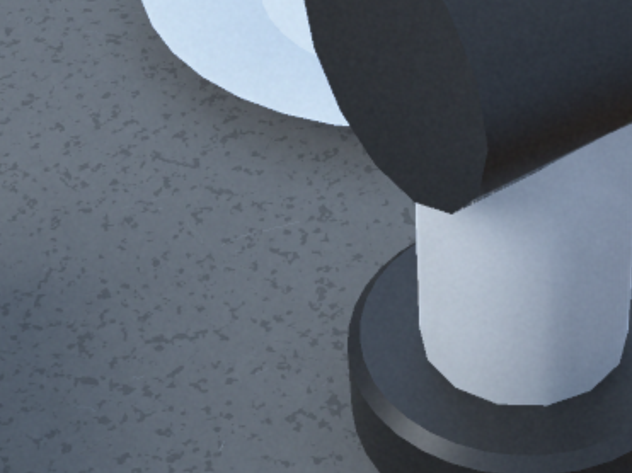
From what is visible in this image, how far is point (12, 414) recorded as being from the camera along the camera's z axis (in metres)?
0.58

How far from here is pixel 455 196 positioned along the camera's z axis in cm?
44.0

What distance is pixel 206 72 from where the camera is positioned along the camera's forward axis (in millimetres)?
670

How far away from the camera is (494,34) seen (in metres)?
0.41

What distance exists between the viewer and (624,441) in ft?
1.67

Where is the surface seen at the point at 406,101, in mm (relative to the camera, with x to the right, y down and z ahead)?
(22, -33, 442)

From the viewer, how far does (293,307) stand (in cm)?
60.2

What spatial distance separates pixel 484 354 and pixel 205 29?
0.24m

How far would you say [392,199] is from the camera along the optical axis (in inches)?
25.11

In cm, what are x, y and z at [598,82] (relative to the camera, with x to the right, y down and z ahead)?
(6.7, -3.7, 42.5)

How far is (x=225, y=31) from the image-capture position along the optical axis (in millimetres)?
697

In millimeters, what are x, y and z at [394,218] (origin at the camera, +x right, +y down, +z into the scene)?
(28, -6, 631)

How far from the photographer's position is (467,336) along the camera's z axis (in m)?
0.51
